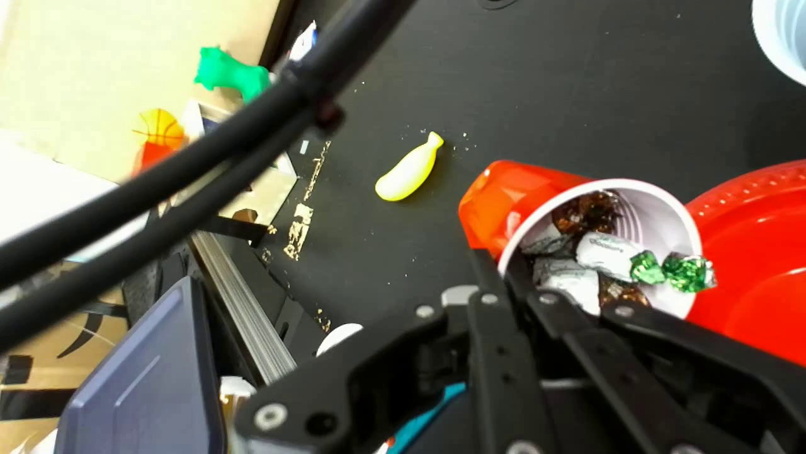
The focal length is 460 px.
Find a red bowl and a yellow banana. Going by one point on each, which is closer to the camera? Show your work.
Red bowl: at (748, 213), depth ≈ 23.3 cm
Yellow banana: at (395, 185), depth ≈ 47.0 cm
Compare the depths: 23.3 < 47.0
Answer: red bowl
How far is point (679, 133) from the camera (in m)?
0.303
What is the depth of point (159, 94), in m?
0.835
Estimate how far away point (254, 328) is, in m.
0.631
